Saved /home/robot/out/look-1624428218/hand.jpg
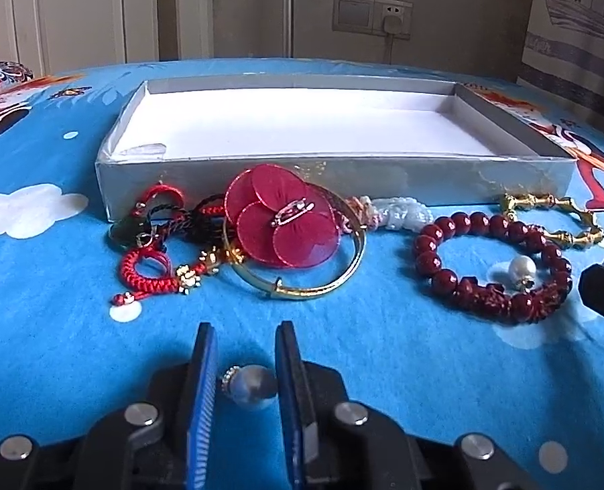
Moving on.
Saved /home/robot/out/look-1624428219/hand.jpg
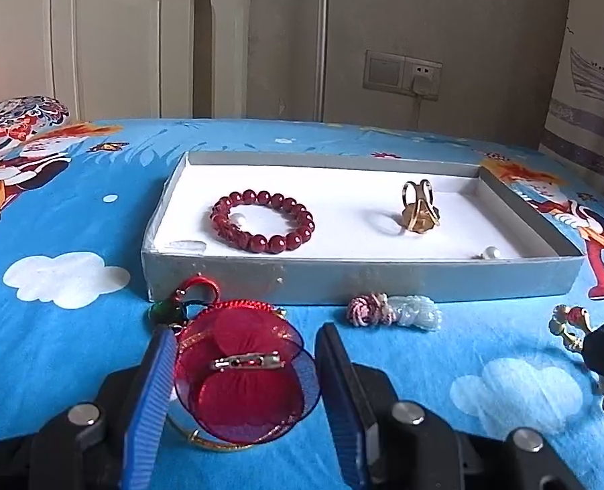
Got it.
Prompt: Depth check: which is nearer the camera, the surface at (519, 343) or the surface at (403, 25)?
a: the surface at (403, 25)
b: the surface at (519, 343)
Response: b

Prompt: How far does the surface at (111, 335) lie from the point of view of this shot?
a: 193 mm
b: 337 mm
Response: a

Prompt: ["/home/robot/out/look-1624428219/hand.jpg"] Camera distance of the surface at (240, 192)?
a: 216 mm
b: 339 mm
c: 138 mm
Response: b

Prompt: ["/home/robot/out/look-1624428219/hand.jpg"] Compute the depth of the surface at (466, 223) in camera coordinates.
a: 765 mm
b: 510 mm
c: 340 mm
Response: c

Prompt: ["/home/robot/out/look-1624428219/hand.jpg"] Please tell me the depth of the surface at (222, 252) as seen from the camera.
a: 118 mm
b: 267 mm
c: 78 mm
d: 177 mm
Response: b

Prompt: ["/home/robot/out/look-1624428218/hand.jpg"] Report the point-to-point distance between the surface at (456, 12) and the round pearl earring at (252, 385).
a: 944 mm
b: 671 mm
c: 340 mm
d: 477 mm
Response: a

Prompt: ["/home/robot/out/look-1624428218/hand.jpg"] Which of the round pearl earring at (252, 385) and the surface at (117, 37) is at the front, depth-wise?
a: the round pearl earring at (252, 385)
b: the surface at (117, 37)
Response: a

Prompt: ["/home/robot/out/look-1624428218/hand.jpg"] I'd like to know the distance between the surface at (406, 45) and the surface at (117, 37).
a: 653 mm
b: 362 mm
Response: a

